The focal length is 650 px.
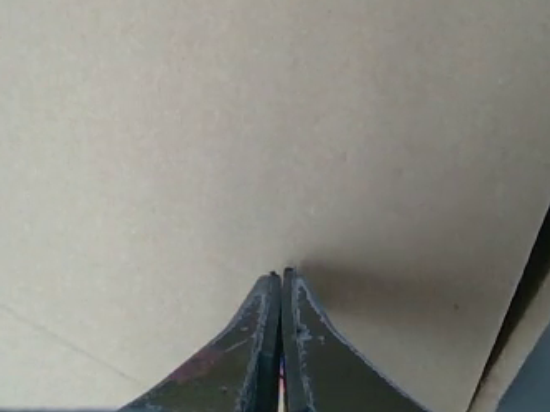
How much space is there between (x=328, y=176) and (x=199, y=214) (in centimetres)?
4.4

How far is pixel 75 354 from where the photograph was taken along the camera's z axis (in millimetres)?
226

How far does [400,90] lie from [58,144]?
119mm

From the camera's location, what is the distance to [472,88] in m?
0.147

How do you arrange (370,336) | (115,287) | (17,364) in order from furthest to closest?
1. (17,364)
2. (115,287)
3. (370,336)

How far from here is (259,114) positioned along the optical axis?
0.175 metres

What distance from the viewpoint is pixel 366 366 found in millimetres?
93

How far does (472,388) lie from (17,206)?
0.538 feet

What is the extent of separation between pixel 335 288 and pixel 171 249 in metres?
0.055

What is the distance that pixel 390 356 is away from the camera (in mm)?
165

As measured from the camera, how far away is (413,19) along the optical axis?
151mm

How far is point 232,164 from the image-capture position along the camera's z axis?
18.1cm

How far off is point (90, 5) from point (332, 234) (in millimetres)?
104

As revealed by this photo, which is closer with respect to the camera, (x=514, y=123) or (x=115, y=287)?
(x=514, y=123)

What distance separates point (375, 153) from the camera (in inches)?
6.30

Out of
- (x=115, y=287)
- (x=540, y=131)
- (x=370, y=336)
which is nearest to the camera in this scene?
(x=540, y=131)

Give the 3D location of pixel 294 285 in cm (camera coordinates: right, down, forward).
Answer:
(0.4, 1.7, 13.7)

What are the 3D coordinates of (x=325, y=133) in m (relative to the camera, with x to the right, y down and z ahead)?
(0.013, -0.019, 0.166)

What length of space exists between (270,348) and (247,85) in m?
0.090

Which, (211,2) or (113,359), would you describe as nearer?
(211,2)

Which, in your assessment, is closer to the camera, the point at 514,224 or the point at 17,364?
the point at 514,224

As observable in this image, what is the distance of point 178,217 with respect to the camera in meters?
0.194

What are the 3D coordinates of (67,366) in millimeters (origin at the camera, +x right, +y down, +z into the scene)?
(-72, 56, 229)
